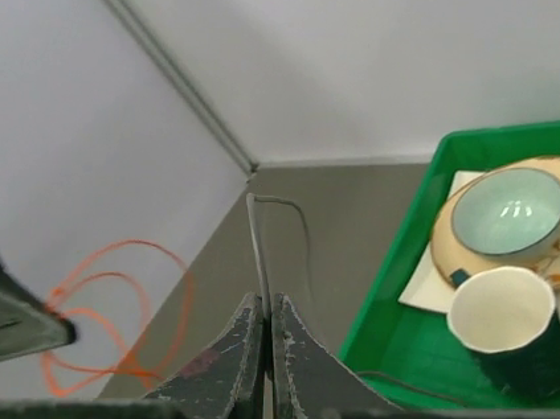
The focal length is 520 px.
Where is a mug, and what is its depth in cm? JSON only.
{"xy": [502, 315], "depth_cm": 41.4}
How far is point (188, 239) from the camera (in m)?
1.023
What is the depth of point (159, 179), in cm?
97.2
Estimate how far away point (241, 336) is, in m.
0.107
